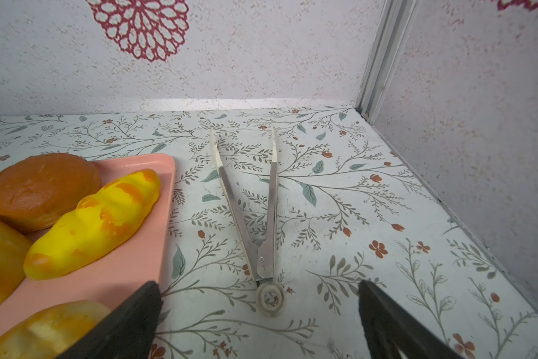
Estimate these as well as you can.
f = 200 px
Does the end effector have to travel left to line up with the glossy orange bun located at (37,190)?
Yes
In which direction and by how much should the end effector translate sideways to align with the pink tray located at (106,281) in m?
0.133 m to the left
From the tips of the fingers, how far forward along the approach axis is the glossy orange bun located at (37,190) in m?
0.111 m
